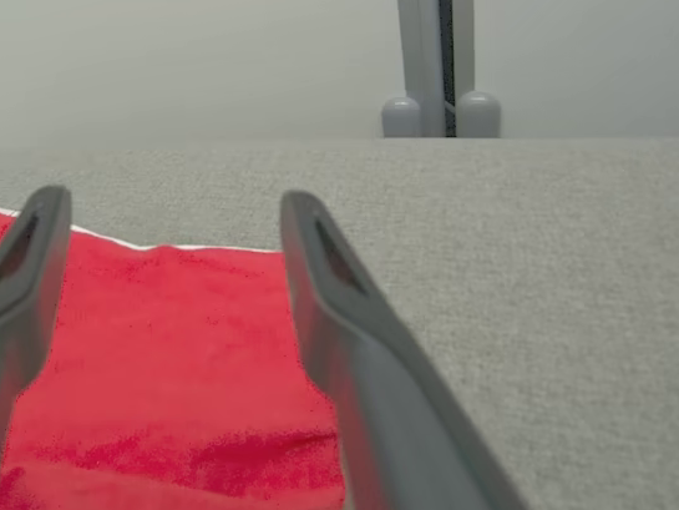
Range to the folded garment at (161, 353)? Approximately 19.6 centimeters.
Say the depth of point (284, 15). Roughly 60.3 centimeters.
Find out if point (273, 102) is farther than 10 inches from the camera yes
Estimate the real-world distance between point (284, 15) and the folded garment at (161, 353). Roughly 49.1 centimeters in a straight line.
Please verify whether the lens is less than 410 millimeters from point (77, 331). yes
